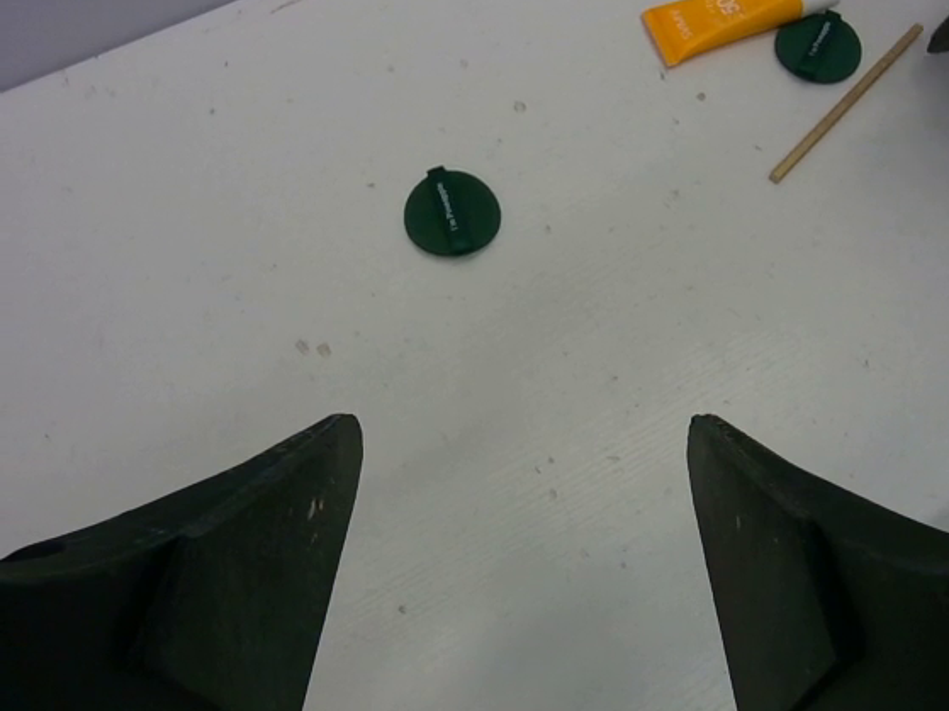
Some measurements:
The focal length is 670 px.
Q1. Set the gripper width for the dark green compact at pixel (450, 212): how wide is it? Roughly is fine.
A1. ~2 in

